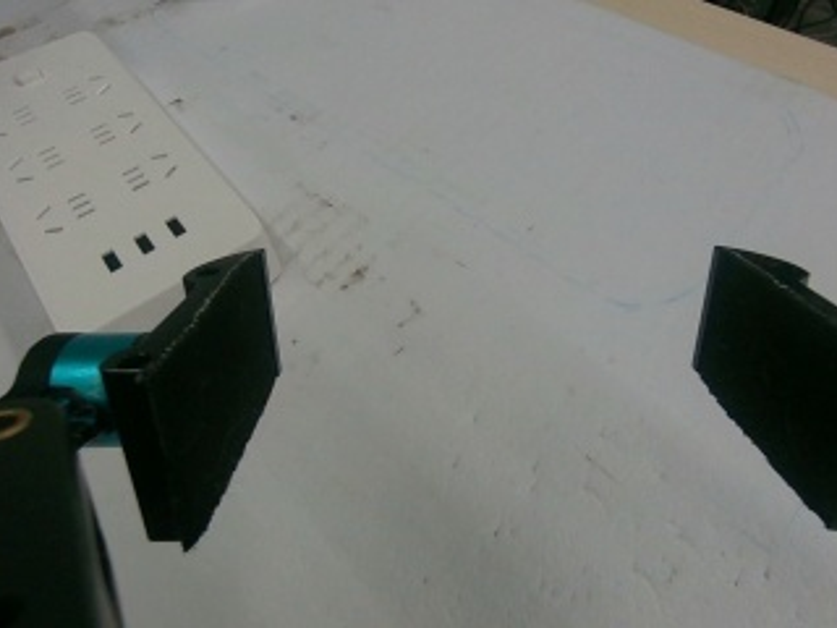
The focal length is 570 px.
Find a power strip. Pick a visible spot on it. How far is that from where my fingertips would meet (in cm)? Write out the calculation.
Where the fingertips would meet: at (486, 346), depth ≈ 11.2 cm
Power strip: at (95, 158), depth ≈ 26.4 cm
Forward = object depth - fingertip depth = 26.4 - 11.2 = 15.2 cm
Right of the fingertips ≈ -17.0 cm
Down from the fingertips ≈ -7.9 cm
Total distance = √(forward² + right² + down²) = √(15.2² + (-17.0)² + (-7.9)²) = 24.1 cm
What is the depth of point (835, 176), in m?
0.28
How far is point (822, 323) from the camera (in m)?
0.08
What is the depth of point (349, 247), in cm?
26.5
